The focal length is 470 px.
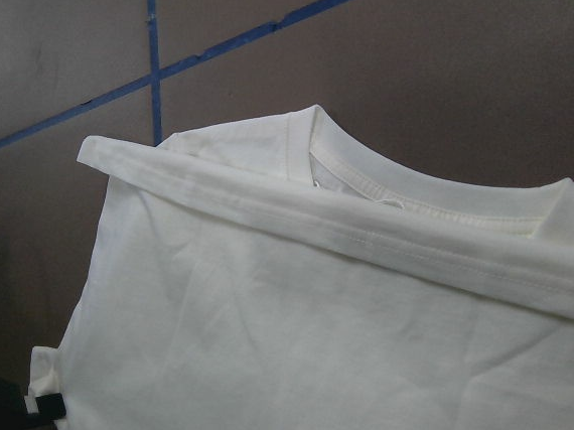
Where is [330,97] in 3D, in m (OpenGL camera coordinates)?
(0.031, 0.082, -0.327)

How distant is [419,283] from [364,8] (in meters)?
0.191

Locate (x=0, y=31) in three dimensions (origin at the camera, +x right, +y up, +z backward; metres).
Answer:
(-0.347, 0.222, -0.563)

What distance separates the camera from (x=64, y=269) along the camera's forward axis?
1.461 feet

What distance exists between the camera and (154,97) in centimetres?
41.4

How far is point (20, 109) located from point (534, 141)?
512mm

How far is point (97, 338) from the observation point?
403mm

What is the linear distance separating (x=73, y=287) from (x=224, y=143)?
20.8 centimetres

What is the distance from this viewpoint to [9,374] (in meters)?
0.467

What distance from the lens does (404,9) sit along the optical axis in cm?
30.9

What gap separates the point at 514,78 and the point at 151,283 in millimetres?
301

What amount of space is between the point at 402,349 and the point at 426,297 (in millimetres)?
35

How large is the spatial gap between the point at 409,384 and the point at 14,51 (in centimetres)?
55.3

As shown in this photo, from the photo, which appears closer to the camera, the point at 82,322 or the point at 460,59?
the point at 460,59

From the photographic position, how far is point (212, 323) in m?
0.349

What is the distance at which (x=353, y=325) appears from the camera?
0.296 m

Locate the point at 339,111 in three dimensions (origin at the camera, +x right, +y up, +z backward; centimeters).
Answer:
(3.6, 7.2, -32.2)

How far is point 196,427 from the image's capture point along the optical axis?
1.119 feet

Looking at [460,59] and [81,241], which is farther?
[81,241]

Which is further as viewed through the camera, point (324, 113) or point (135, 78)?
point (135, 78)

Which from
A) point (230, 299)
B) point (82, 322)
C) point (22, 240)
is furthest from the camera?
point (22, 240)

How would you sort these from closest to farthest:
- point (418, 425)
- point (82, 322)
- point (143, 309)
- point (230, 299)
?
point (418, 425) → point (230, 299) → point (143, 309) → point (82, 322)

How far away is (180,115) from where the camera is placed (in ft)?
1.297
